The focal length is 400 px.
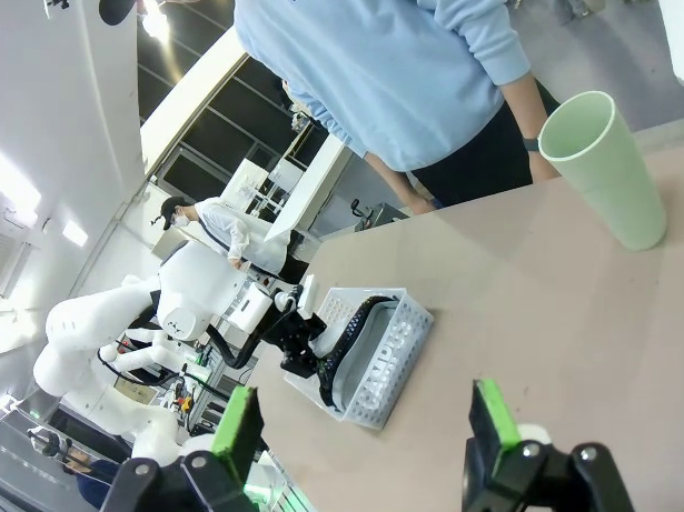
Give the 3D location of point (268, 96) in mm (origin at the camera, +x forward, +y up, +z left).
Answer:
(5271, 2255, 1029)

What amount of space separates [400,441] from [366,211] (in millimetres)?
1790

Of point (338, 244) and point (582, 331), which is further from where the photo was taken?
point (338, 244)

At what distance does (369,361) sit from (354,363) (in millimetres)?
24

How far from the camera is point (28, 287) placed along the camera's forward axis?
120.69 inches

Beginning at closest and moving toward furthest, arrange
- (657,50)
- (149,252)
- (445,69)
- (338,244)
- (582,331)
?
1. (582,331)
2. (445,69)
3. (338,244)
4. (657,50)
5. (149,252)

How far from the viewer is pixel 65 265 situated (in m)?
3.95

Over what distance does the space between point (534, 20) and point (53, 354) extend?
404.3 cm

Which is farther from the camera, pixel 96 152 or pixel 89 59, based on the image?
pixel 96 152

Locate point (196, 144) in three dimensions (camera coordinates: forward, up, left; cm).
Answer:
(530.7, 159.2, 206.9)

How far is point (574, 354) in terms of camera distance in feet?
1.17

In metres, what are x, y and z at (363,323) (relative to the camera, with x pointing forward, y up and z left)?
(0.587, -0.100, -0.031)

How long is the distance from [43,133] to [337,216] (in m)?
2.74

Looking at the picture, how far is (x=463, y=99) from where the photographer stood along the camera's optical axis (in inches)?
23.67

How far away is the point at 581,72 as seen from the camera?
6.604 ft

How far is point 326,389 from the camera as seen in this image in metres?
0.55

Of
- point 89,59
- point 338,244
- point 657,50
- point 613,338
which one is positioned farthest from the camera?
point 89,59

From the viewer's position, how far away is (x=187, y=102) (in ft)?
16.03

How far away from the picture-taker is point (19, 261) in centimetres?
260.1

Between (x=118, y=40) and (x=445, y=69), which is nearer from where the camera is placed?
(x=445, y=69)

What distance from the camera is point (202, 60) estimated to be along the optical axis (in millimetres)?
4743

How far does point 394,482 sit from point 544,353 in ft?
0.84

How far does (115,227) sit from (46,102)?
3.48 metres
